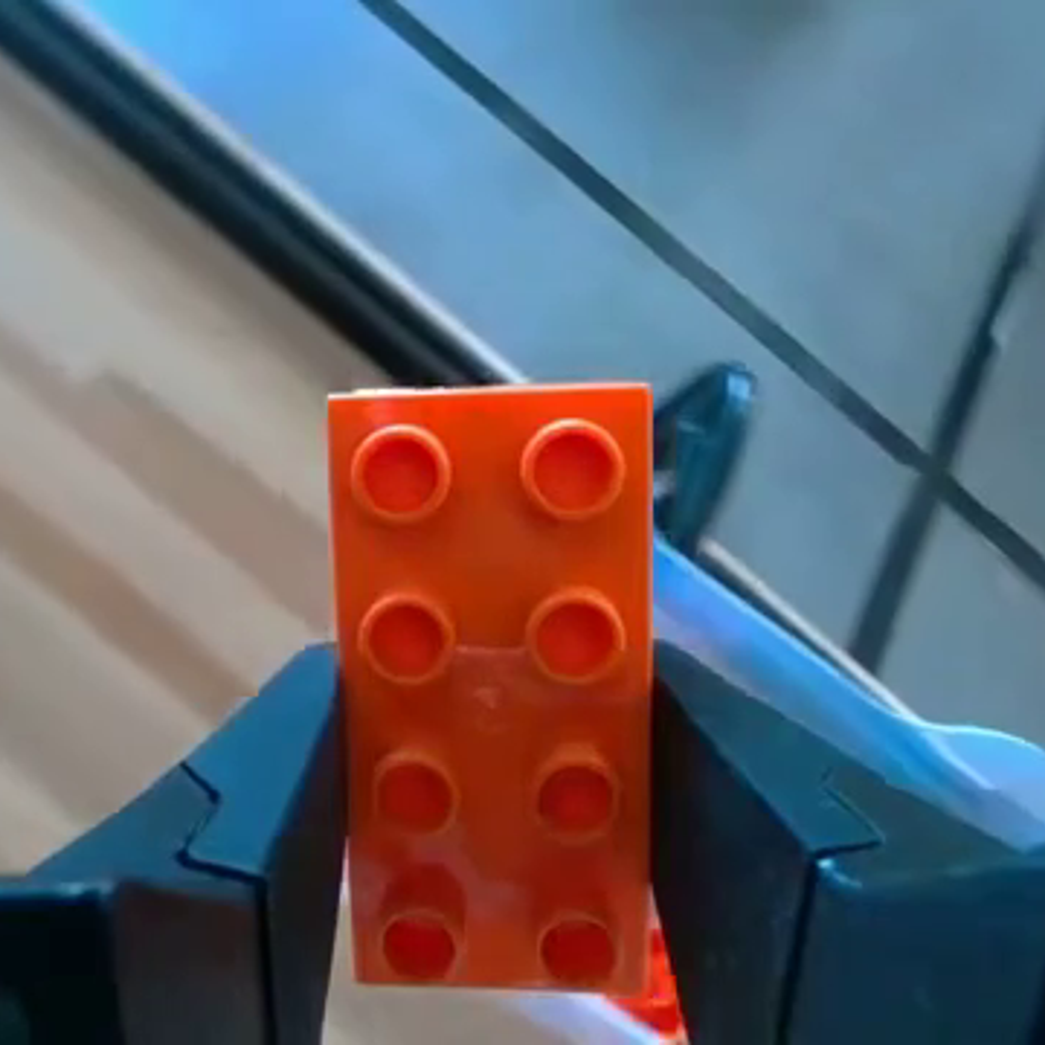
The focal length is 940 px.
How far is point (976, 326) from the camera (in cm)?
221.0
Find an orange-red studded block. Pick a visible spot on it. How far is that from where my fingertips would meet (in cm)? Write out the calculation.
Where the fingertips would meet: pixel (486, 685), depth: about 10.9 cm
Orange-red studded block: pixel (486, 477), depth: about 9.2 cm
Ahead = object depth - fingertip depth = 9.2 - 10.9 = -1.7 cm
Right of the fingertips: about -0.2 cm
Down from the fingertips: about -2.3 cm
Total distance = sqrt(ahead^2 + right^2 + down^2) = sqrt((-1.7)^2 + (-0.2)^2 + (-2.3)^2) = 2.9 cm
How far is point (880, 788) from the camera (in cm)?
7.1
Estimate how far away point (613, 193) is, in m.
1.88
